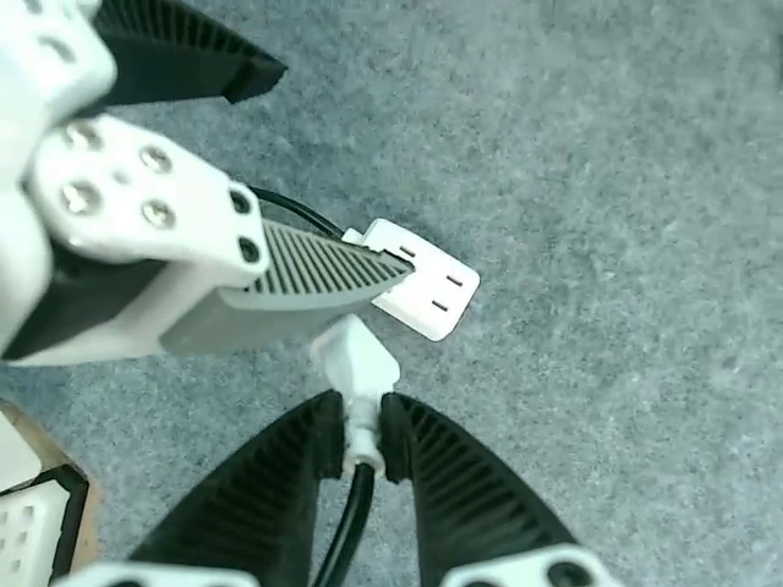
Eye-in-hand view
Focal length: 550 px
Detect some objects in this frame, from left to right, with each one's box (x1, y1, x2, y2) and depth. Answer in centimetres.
white power strip: [0, 481, 70, 587]; 20.9 cm
white power strip: [0, 411, 42, 492]; 21.3 cm

